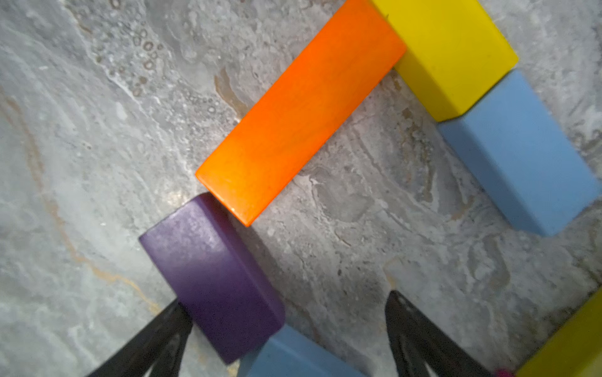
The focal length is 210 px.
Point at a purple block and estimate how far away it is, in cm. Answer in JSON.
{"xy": [195, 248], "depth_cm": 8.1}
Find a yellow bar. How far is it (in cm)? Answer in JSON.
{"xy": [461, 55], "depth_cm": 8.1}
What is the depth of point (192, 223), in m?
0.08
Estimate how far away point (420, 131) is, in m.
0.10
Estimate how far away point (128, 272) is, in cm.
9.6
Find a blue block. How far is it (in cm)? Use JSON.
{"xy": [511, 144], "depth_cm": 8.3}
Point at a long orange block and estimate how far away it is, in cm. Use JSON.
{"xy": [356, 49], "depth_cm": 8.0}
